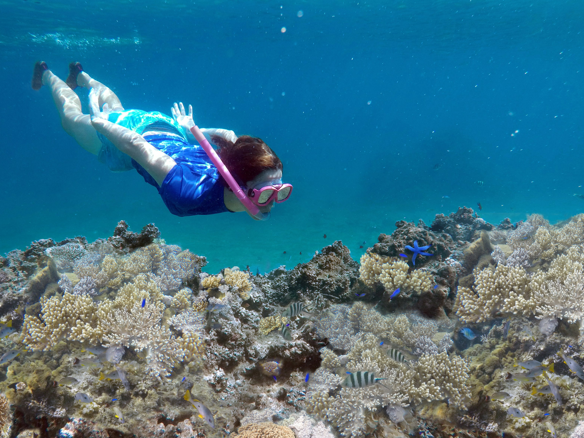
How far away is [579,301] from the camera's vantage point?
13.4 feet

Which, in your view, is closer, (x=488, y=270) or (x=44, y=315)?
(x=44, y=315)

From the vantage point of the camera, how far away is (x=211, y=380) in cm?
367

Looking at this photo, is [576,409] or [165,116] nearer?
[576,409]

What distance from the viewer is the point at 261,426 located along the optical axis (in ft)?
10.9

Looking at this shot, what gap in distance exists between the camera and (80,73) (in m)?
7.44

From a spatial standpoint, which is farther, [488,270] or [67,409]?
[488,270]

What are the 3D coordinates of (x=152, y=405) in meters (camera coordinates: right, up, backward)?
(-1.63, -2.16, -3.35)

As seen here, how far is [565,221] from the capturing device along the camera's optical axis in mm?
10047

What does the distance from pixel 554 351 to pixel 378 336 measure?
2.09 meters

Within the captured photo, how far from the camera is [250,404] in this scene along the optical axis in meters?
3.65

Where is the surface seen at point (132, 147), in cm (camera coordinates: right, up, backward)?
(-203, 90, -364)

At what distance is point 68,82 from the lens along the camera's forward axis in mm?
7641

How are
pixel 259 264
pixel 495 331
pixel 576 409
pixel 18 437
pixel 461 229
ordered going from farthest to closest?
1. pixel 259 264
2. pixel 461 229
3. pixel 495 331
4. pixel 576 409
5. pixel 18 437

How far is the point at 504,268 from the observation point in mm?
4713

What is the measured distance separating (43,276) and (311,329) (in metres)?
4.88

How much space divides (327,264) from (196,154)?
303cm

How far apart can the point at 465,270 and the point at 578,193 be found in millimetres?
90760

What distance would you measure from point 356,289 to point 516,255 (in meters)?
2.72

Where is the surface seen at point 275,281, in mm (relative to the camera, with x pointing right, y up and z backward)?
(-312, -1105, -5318)

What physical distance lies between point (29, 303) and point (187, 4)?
25325mm

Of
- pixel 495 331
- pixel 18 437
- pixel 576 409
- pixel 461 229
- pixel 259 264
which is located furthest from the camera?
pixel 259 264

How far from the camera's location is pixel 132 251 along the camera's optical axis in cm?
570
